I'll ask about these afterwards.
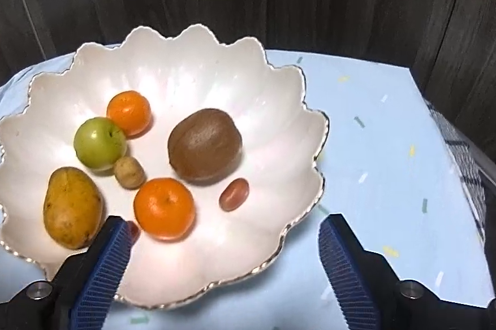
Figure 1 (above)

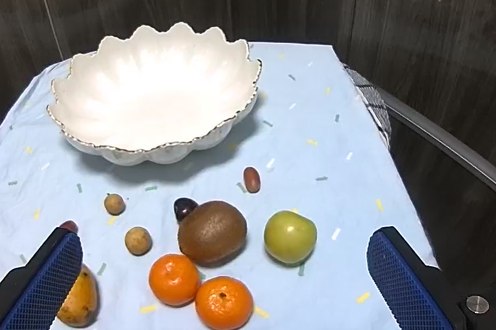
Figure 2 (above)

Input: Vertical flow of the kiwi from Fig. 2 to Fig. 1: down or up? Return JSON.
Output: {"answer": "up"}
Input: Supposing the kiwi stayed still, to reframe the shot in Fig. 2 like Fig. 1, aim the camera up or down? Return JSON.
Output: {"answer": "down"}
